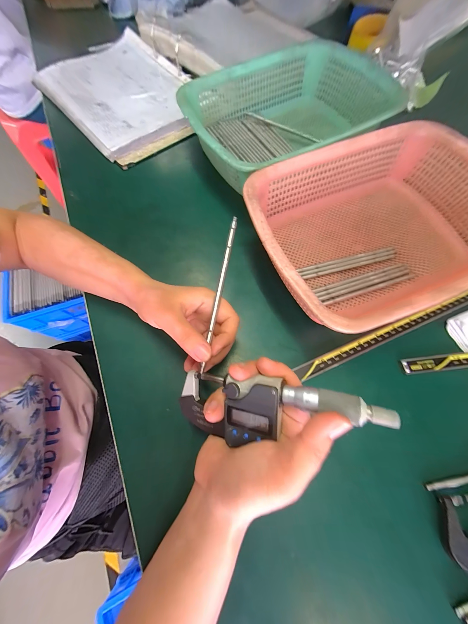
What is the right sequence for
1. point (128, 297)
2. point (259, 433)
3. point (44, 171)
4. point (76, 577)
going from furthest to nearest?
1. point (44, 171)
2. point (76, 577)
3. point (128, 297)
4. point (259, 433)

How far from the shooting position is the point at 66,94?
37.4cm

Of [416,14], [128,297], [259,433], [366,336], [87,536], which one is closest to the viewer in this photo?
[259,433]

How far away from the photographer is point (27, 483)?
18.9cm

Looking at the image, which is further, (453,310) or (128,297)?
(453,310)

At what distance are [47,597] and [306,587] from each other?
3.012 feet

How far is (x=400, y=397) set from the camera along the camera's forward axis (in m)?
0.233

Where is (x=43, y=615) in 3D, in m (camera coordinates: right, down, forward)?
(-0.512, 0.817, 0.569)

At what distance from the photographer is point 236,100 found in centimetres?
36.7

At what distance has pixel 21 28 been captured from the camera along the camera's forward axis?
22.64 inches

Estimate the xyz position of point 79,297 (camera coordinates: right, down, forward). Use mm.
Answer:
(-524, -49, 715)

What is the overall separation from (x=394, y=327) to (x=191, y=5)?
858 millimetres

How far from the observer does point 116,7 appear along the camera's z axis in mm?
503

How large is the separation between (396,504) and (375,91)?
0.533 m

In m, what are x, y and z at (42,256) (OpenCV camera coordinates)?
(-0.212, -0.061, 0.234)

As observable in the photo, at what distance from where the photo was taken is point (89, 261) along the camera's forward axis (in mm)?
227

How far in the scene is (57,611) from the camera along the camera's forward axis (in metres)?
0.575

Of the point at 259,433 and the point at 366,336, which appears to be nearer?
the point at 259,433

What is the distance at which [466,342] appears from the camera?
0.253m

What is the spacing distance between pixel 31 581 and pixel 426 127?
54.58 inches

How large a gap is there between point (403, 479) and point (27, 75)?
124.5 centimetres

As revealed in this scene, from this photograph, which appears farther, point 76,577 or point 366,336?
point 76,577

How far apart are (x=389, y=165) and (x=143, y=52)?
52.9 cm
